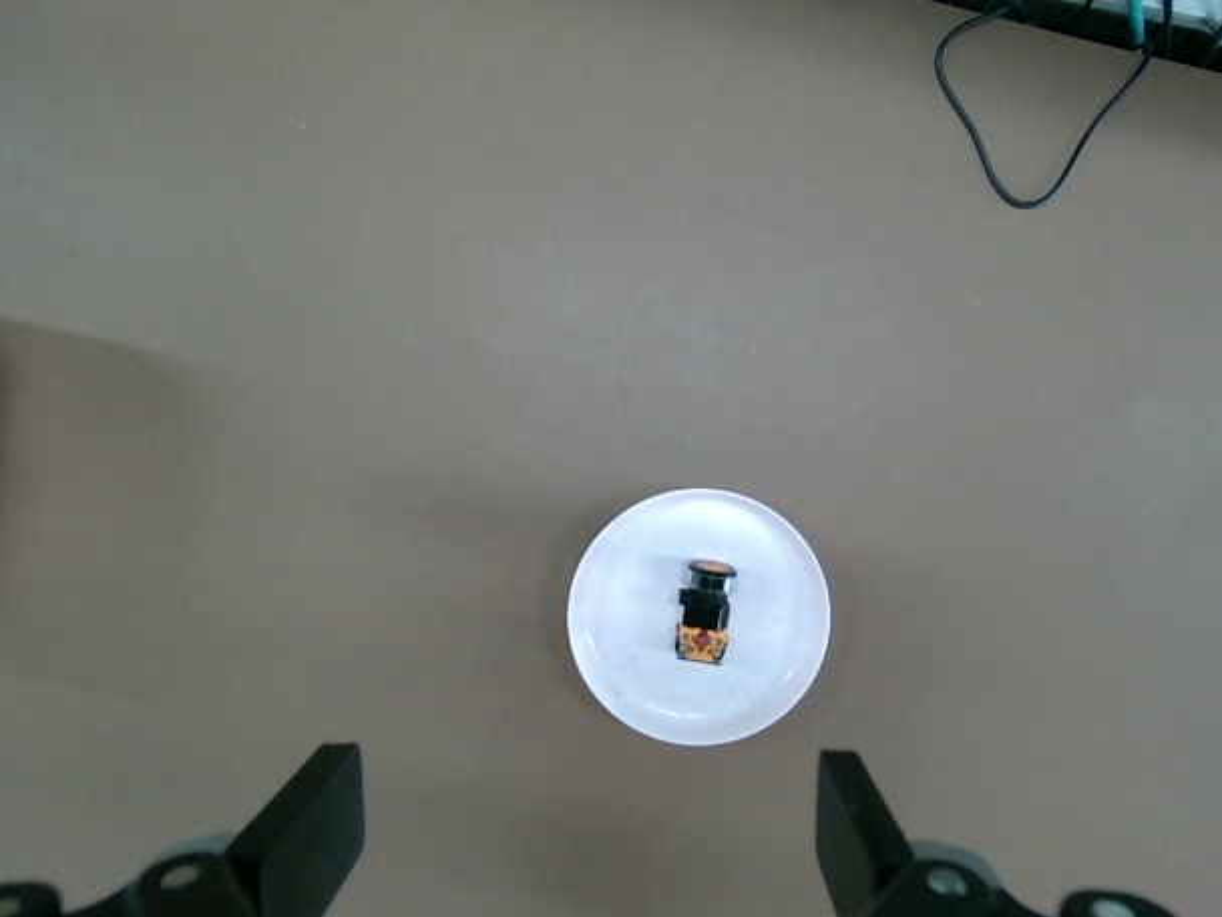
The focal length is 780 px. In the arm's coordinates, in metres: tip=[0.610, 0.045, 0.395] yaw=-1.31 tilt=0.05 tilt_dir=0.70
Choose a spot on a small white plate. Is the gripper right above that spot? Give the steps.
Small white plate: at (632, 574)
Going straight down, the gripper lands at: (641, 532)
Gap right in the picture ~ -0.007 m
Gap up in the picture ~ -0.031 m
Picture right, in the arm's axes = (cos(yaw), sin(yaw)) = (cos(-1.31), sin(-1.31)) = (0.258, -0.966)
Picture up, in the arm's axes = (-sin(yaw), cos(yaw)) = (0.966, 0.258)
Move = gap right * picture right + gap up * picture up = -0.007 * (0.258, -0.966) + (-0.031) * (0.966, 0.258) = (-0.032, -0.001) m
Target = tip + move = (0.610, 0.045) + (-0.032, -0.001) = (0.578, 0.044) m
Distance to move = sqrt((-0.032)**2 + (-0.001)**2) = 0.032 m
Lined up (within 0.02 m)? 0.032 >= 0.02, so no
